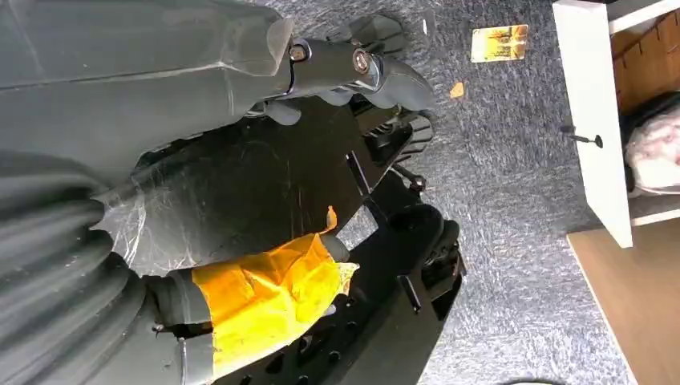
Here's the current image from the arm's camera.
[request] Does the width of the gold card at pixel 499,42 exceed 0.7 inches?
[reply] yes
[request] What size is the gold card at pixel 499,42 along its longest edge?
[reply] approx. 7 centimetres
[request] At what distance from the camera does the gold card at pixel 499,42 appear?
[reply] approx. 49 centimetres
